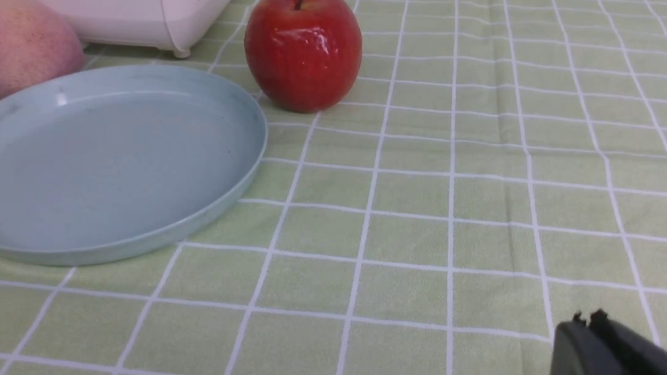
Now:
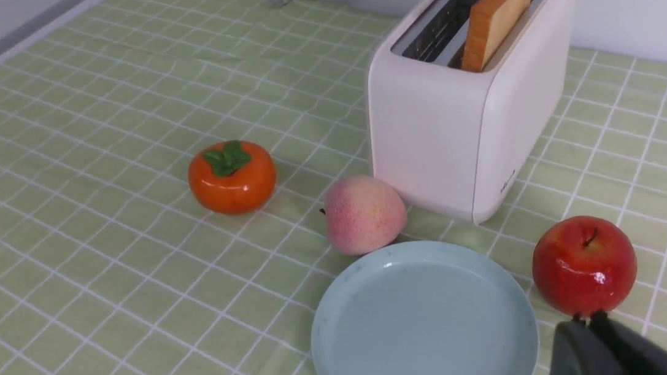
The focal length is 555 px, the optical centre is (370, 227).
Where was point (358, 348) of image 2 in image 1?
[17, 194]
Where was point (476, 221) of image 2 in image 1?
[176, 40]
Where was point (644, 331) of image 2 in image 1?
[387, 115]
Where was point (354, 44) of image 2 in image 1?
out of view
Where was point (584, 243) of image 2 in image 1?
[296, 4]
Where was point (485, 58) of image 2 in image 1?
out of view
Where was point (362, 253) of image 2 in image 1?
[15, 87]
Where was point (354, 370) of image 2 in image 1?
[12, 218]
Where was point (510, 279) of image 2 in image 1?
[225, 84]
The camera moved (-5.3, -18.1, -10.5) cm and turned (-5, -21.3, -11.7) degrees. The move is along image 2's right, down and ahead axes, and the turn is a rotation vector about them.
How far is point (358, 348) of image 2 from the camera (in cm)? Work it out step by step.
Same point in image 1: (17, 194)
Lens distortion: small
With the camera's turn undone = (17, 194) rotated by (5, 21.3, 11.7) degrees = (273, 110)
Shift in y = 110 - 348 = -238 px
Pixels from centre = 110 - 227 = -117 px
Depth = (focal length × move down - pixels from centre × move ahead) / shift = (555 × (-18.1) - (-117) × (-10.5)) / (-238) = (-10045.5 - 1228.5) / (-238) = -11274 / (-238) = 47.4 cm
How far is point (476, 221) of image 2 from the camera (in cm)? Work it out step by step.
Same point in image 1: (176, 40)
Lens distortion: small
With the camera's turn undone = (176, 40) rotated by (5, 21.3, 11.7) degrees = (431, -21)
Shift in y = -21 - 221 = -242 px
Pixels from centre = -21 - 227 = -248 px
Depth = (focal length × move down - pixels from centre × move ahead) / shift = (555 × (-18.1) - (-248) × (-10.5)) / (-242) = (-10045.5 - 2604) / (-242) = -12649.5 / (-242) = 52.3 cm
